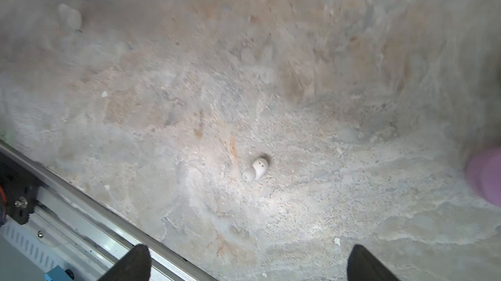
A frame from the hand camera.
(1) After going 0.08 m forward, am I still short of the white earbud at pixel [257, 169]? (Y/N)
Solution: Y
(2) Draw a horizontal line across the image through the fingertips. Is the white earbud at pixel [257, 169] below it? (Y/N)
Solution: N
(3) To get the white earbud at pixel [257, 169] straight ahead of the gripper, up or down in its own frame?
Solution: Down
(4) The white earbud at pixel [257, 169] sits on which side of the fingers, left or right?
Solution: Right
